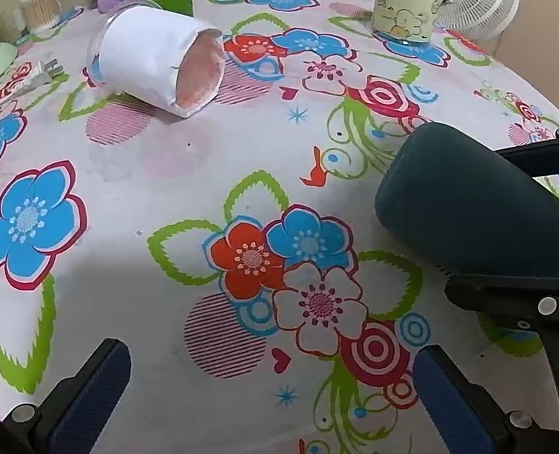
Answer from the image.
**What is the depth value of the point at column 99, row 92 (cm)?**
Approx. 23.5 cm.

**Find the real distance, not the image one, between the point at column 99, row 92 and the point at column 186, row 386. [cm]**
Approx. 23.5 cm.

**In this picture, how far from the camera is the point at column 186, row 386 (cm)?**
Approx. 12.4 cm.

